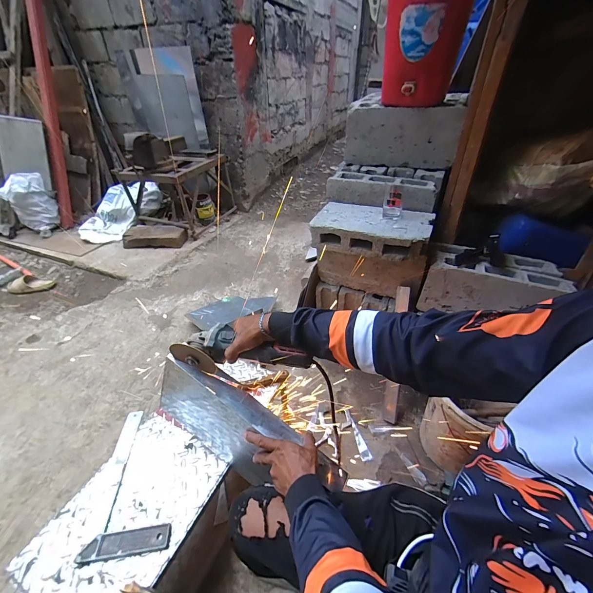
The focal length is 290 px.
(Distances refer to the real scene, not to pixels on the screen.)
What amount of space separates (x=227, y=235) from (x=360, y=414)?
189.0 centimetres

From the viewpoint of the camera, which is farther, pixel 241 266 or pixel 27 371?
pixel 241 266

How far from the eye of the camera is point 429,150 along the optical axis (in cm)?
106.5

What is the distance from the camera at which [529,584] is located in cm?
20.3

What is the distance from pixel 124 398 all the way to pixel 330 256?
1.087 meters

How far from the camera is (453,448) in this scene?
89.2 centimetres

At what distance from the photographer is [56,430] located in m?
1.149

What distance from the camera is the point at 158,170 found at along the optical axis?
2131mm

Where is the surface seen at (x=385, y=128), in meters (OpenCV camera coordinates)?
(0.326, -0.618, 1.066)

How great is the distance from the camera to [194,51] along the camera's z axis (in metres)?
2.162

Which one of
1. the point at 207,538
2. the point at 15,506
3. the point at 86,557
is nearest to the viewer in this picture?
the point at 86,557

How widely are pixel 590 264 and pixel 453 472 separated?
2.660 feet

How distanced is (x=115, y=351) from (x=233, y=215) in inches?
67.43

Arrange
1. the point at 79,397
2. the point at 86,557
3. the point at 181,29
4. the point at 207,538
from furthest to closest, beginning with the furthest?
the point at 181,29
the point at 79,397
the point at 207,538
the point at 86,557

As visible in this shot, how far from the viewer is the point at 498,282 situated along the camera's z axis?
873 millimetres

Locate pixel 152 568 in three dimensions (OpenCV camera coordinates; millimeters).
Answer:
(-290, 551, 585)

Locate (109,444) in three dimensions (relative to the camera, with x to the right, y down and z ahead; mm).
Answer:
(-716, 566, 1112)

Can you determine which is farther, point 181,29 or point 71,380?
point 181,29

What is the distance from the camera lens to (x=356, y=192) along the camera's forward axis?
1.110m

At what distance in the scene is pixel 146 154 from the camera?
2.054m

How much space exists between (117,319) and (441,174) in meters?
1.765

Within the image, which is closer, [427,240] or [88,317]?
[427,240]

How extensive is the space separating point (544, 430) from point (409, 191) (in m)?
0.935
